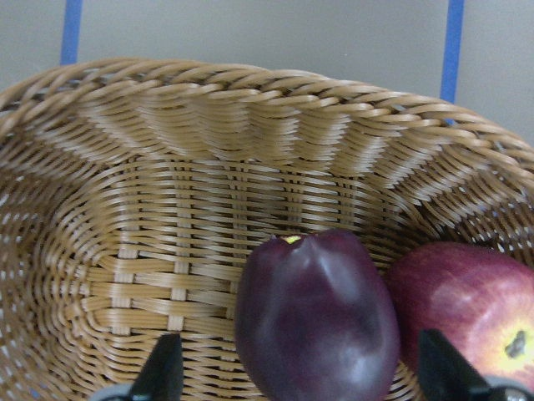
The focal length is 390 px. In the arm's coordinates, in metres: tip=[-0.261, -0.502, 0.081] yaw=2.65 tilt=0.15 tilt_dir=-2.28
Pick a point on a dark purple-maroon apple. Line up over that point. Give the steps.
Dark purple-maroon apple: at (318, 330)
Spot straight below the gripper: (297, 339)
Offset right in the image ~ 0.009 m
Offset up in the image ~ 0.004 m
Image right, in the arm's axes = (cos(yaw), sin(yaw)) = (cos(2.65), sin(2.65)) = (-0.882, 0.472)
Image up, in the arm's axes = (-sin(yaw), cos(yaw)) = (-0.472, -0.882)
Move = offset right * image right + offset up * image up = 0.009 * (-0.882, 0.472) + 0.004 * (-0.472, -0.882) = (-0.010, 0.001) m
New position = tip + move = (-0.261, -0.502) + (-0.010, 0.001) = (-0.271, -0.501) m
Length of the move = sqrt((-0.010)**2 + 0.001**2) = 0.010 m
Lined up already (within 0.02 m)? 0.010 < 0.02, so yes
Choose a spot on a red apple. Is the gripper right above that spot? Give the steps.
Red apple: at (468, 291)
Spot straight below the gripper: (297, 339)
Offset right in the image ~ 0.077 m
Offset up in the image ~ 0.016 m
Image right, in the arm's axes = (cos(yaw), sin(yaw)) = (cos(2.65), sin(2.65)) = (-0.882, 0.472)
Image up, in the arm's axes = (-sin(yaw), cos(yaw)) = (-0.472, -0.882)
Move = offset right * image right + offset up * image up = 0.077 * (-0.882, 0.472) + 0.016 * (-0.472, -0.882) = (-0.075, 0.022) m
New position = tip + move = (-0.261, -0.502) + (-0.075, 0.022) = (-0.336, -0.480) m
Length of the move = sqrt((-0.075)**2 + 0.022**2) = 0.078 m
Lined up (within 0.02 m)? 0.078 >= 0.02, so no
